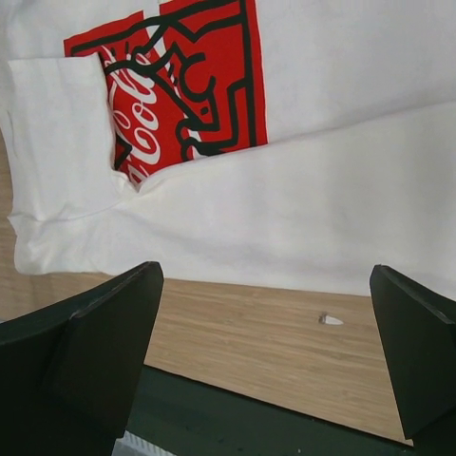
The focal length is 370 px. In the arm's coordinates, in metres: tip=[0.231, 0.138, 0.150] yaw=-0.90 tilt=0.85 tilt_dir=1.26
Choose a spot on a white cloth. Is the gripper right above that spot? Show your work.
White cloth: pixel (451, 194)
Spot straight below the gripper: (370, 221)
Offset right in the picture ~ 0.050 m
Offset up in the picture ~ 0.023 m
Picture right, in the arm's axes = (cos(yaw), sin(yaw)) = (cos(-0.90), sin(-0.90)) = (0.622, -0.783)
Picture up, in the arm's axes = (-sin(yaw), cos(yaw)) = (0.783, 0.622)
Move = offset right * picture right + offset up * picture up = 0.050 * (0.622, -0.783) + 0.023 * (0.783, 0.622) = (0.049, -0.025) m
Goal = tip + move = (0.231, 0.138) + (0.049, -0.025) = (0.280, 0.113) m
Length of the move = sqrt(0.049**2 + (-0.025)**2) = 0.055 m
Lined up (within 0.02 m)? 0.055 >= 0.02, so no
